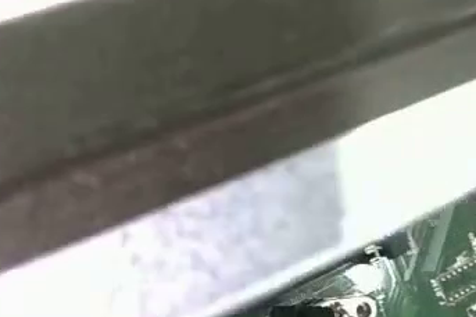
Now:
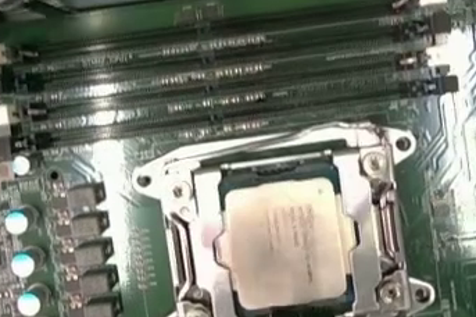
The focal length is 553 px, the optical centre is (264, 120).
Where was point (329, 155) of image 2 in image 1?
out of view
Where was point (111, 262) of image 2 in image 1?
out of view
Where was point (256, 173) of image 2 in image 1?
out of view
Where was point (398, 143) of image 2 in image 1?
[358, 310]
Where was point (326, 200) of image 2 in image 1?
out of view
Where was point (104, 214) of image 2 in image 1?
out of view
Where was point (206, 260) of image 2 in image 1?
out of view
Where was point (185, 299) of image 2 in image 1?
out of view
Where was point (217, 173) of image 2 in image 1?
out of view
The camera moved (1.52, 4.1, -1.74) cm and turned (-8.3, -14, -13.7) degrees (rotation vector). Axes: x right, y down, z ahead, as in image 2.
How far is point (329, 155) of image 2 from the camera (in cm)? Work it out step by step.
Match in image 1: out of view, so can't triangulate
Depth ≈ 19.5 cm
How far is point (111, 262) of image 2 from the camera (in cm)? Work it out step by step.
Match in image 1: out of view, so can't triangulate
Depth ≈ 19.9 cm
